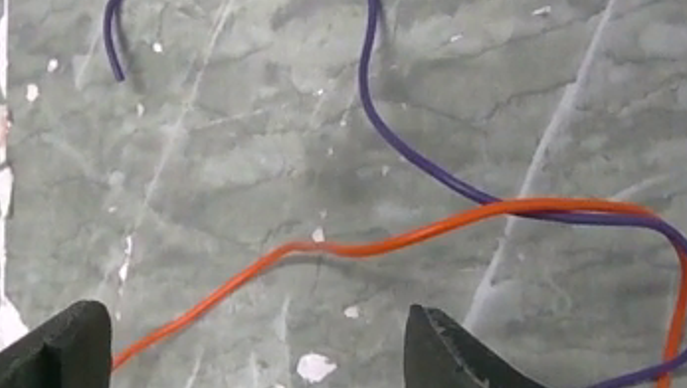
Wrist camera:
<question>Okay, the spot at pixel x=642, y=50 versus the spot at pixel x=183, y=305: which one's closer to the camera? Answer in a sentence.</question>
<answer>The closer one is the spot at pixel x=642, y=50.</answer>
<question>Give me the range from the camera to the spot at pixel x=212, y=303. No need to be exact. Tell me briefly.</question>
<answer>20 cm, roughly.</answer>
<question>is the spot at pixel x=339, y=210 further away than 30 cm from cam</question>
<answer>no</answer>
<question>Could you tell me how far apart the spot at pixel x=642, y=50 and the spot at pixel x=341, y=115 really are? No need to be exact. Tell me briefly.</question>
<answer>Roughly 6 cm.</answer>
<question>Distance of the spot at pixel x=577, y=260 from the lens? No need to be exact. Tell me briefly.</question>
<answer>Estimated at 17 cm.</answer>
